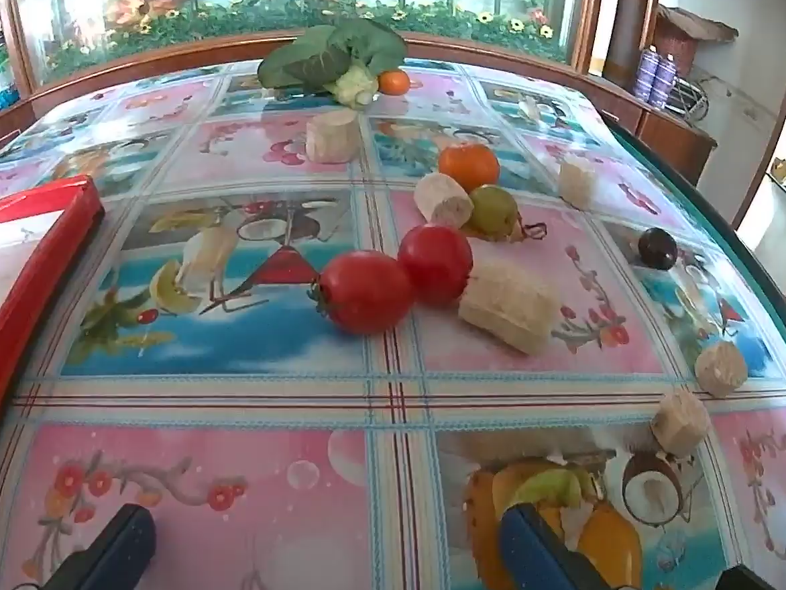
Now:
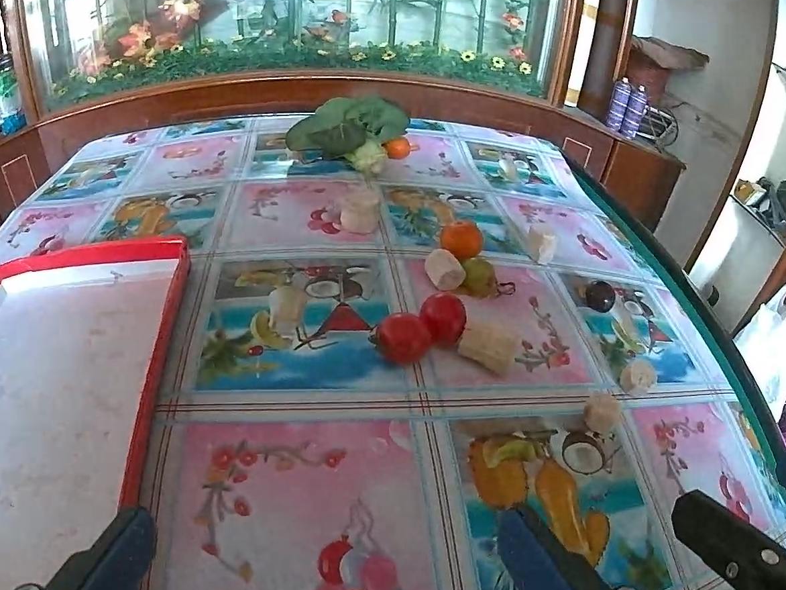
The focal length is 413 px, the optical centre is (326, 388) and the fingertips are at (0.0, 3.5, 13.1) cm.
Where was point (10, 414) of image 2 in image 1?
out of view
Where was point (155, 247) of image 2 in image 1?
[62, 193]
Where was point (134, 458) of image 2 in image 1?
out of view
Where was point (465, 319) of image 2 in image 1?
[471, 264]
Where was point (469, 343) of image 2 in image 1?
[476, 301]
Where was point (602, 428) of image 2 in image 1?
[680, 445]
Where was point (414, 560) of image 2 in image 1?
out of view
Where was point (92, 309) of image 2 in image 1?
out of view
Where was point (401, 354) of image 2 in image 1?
[357, 316]
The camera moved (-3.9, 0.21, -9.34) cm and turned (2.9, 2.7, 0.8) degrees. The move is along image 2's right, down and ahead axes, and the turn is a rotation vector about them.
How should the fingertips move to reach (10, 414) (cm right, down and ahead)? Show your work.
In image 1: out of view, so can't triangulate
Depth ~ 21.0 cm
Right of the camera ~ -20.5 cm
Down from the camera ~ 1.7 cm
From the fingertips = (right, down, depth) - fingertips = (-20.5, 1.7, 21.0) - (0.0, 3.5, 13.1) = (-20.5, -1.8, 7.9) cm
Is that point where the fingertips would close? no
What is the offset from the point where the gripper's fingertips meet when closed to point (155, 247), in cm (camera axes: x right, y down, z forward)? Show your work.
In image 1: (62, 193)
Lens distortion: too large to triangulate
Depth ~ 27.9 cm
Right of the camera ~ -12.9 cm
Down from the camera ~ -10.6 cm
From the fingertips = (right, down, depth) - fingertips = (-12.9, -10.6, 27.9) - (0.0, 3.5, 13.1) = (-12.9, -14.1, 14.8) cm
Is that point where the fingertips would close? no
